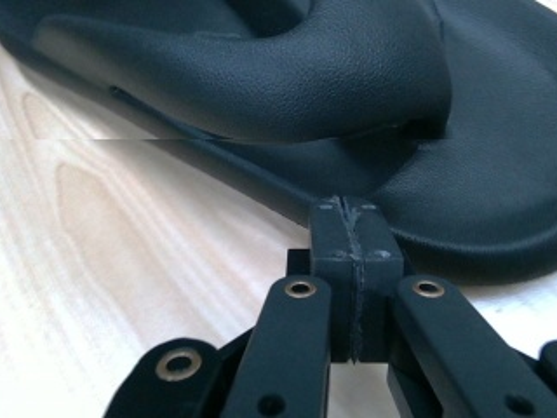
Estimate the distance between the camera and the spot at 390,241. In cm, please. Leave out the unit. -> 8.0
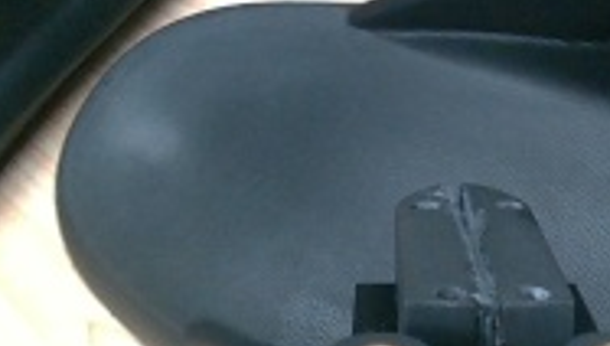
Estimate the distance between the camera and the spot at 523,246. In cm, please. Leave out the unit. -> 8.8
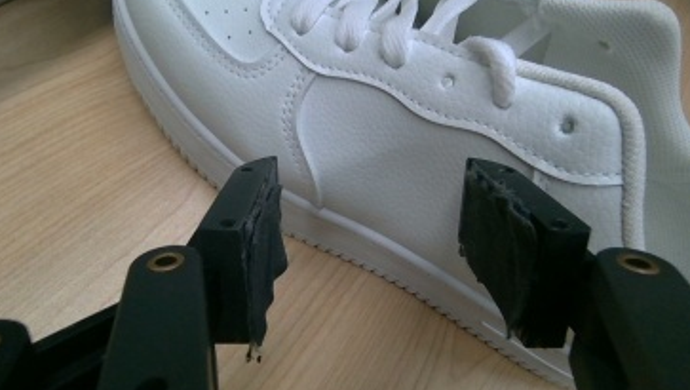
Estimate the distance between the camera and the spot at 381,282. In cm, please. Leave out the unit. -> 17.4
